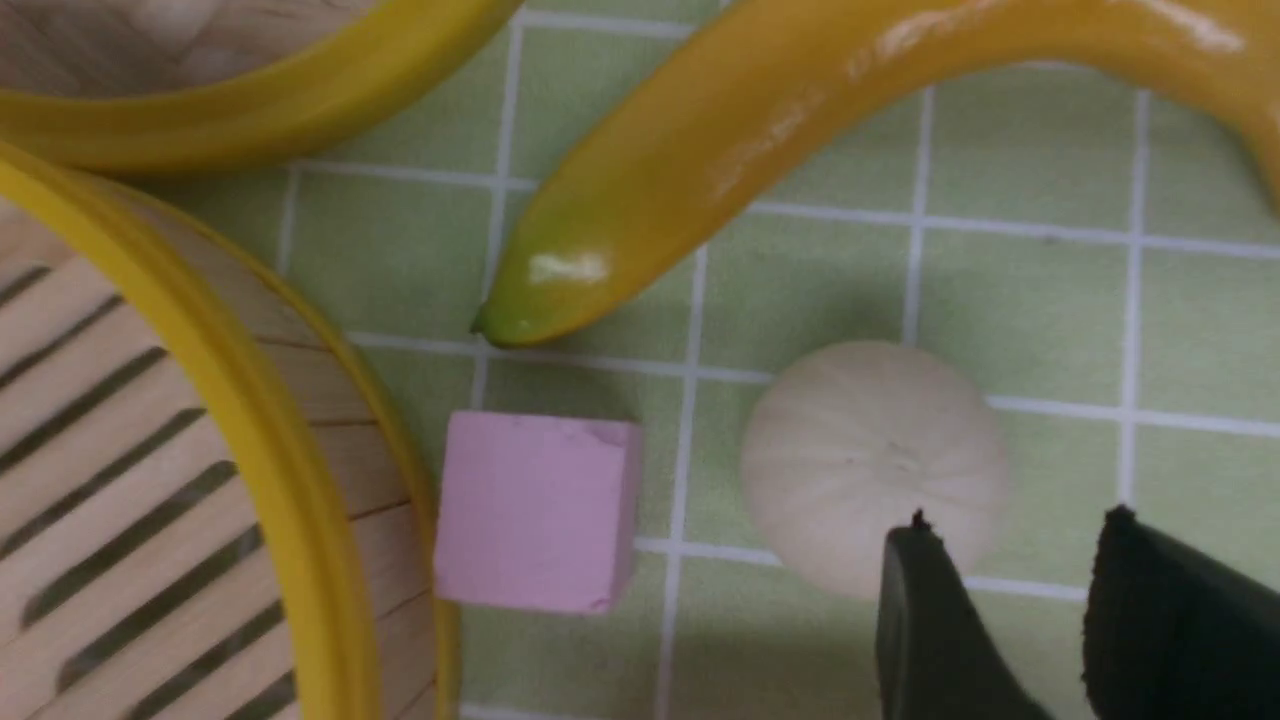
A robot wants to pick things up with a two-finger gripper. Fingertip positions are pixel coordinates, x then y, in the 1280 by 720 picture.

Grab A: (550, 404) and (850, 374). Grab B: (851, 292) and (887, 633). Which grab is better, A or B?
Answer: B

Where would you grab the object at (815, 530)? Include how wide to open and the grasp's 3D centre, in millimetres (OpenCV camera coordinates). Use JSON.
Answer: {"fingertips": [[854, 634], [863, 297]], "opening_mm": 71, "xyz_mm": [42, 18, 192]}

